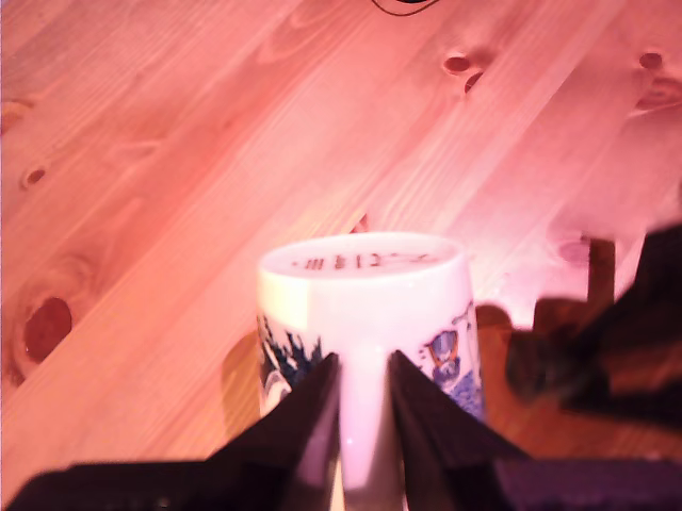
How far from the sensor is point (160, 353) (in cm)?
28.1

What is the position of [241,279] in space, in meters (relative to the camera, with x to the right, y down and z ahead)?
(-0.067, 0.009, 0.293)

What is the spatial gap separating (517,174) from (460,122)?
50mm

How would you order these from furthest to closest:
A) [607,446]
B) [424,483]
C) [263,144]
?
1. [263,144]
2. [607,446]
3. [424,483]

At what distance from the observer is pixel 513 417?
0.27 metres

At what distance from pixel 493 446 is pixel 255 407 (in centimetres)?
21.0

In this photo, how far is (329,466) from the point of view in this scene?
0.11 m

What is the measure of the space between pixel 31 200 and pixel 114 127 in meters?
0.07

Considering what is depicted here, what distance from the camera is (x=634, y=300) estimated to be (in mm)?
281

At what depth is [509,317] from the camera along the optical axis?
28.2 centimetres

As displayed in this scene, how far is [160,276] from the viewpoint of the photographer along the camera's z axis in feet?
0.97

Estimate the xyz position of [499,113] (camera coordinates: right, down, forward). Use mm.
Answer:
(97, -100, 319)

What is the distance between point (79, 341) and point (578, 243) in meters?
0.30

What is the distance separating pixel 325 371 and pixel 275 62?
0.911 ft

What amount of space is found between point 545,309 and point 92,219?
283 mm

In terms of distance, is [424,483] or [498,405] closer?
[424,483]

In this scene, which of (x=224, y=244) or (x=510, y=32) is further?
(x=510, y=32)

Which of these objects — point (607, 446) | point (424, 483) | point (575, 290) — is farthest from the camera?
point (575, 290)

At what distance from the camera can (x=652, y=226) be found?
0.963 feet

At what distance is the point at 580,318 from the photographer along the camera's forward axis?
280 millimetres

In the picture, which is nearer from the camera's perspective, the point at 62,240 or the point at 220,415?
the point at 220,415

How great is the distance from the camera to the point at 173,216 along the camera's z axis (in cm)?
30.5

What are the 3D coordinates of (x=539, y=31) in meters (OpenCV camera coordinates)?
(0.129, -0.162, 0.335)
